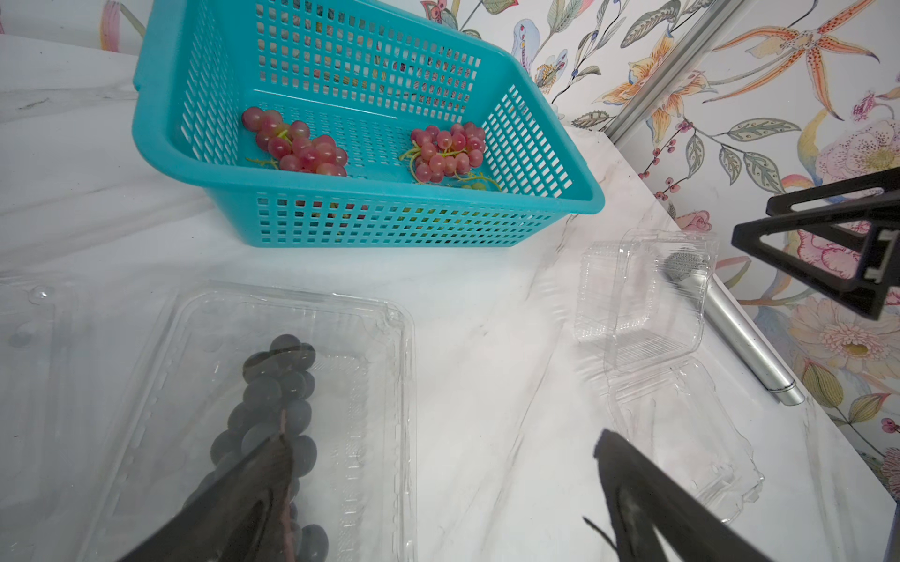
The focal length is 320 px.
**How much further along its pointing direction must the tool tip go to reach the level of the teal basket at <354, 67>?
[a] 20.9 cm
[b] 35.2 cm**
[b]

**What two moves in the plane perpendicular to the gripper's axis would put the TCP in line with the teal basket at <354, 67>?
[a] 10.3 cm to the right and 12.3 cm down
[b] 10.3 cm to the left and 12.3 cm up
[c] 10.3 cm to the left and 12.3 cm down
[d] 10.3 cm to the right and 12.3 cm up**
[b]

